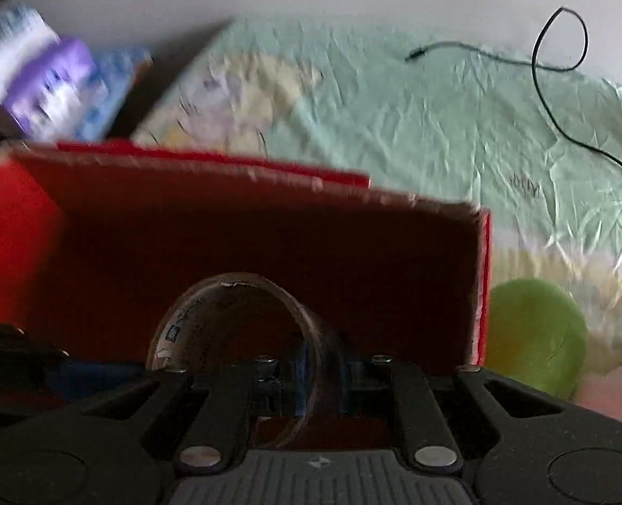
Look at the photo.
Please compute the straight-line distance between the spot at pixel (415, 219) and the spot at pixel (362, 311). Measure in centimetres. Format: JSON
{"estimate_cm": 10}

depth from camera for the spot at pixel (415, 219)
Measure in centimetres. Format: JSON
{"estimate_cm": 17}

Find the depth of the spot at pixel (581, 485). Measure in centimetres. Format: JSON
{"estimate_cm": 4}

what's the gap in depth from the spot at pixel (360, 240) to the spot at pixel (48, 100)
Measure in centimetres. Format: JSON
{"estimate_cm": 22}

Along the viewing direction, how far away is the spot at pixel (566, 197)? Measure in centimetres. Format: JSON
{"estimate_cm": 31}

